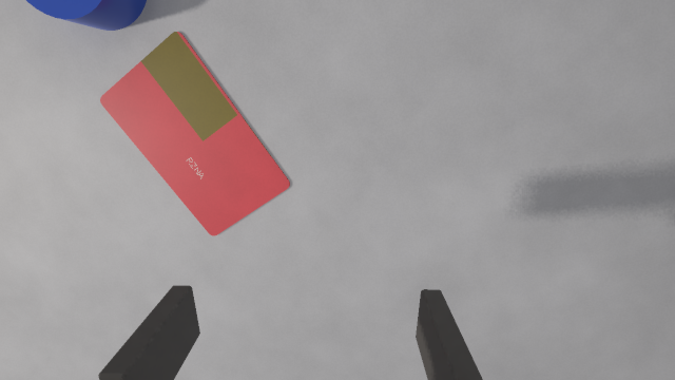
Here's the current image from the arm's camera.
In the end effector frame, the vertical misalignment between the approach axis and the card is 4 cm up.
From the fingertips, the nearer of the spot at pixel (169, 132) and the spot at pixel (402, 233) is the spot at pixel (402, 233).
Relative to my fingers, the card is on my left.
